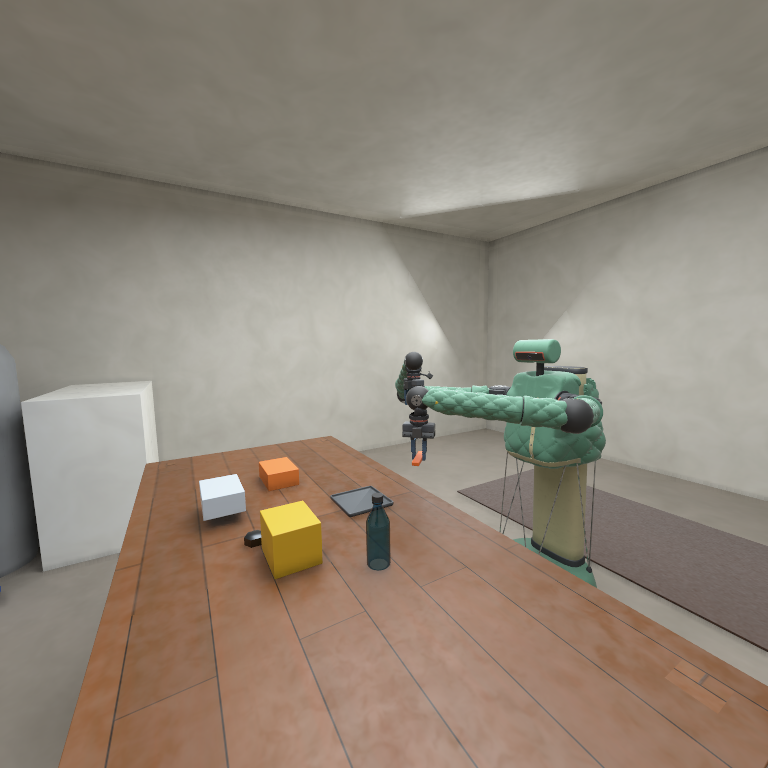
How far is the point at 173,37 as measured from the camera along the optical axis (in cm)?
181.4

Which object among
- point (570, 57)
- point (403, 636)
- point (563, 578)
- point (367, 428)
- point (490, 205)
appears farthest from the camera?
point (367, 428)

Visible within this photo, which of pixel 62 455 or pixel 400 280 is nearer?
pixel 62 455

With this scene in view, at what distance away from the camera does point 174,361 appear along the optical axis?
356.4cm

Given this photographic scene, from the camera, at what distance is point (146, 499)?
4.233 ft

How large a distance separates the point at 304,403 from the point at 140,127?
9.290ft

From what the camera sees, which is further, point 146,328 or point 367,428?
point 367,428

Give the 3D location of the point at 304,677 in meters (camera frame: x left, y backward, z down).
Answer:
(0.132, -0.586, 0.489)

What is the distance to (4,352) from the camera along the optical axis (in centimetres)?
225.5

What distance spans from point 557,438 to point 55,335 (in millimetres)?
4036

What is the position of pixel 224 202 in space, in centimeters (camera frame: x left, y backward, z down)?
(166.0, -366.5, -188.9)

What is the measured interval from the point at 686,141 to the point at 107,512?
518.4cm

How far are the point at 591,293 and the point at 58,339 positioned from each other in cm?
553.8

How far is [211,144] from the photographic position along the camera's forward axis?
9.098 ft

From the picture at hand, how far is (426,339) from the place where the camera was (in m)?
5.115

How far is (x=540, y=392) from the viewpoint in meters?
1.724

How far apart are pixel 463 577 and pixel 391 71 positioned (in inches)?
102.42

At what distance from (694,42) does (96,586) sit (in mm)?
4567

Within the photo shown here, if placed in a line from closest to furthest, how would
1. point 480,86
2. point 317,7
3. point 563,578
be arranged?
point 563,578 → point 317,7 → point 480,86

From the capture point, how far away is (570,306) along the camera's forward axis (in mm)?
4483

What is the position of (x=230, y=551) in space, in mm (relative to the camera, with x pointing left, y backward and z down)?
(415, -952, 453)

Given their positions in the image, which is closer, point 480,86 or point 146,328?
point 480,86

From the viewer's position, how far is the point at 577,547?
6.112 feet
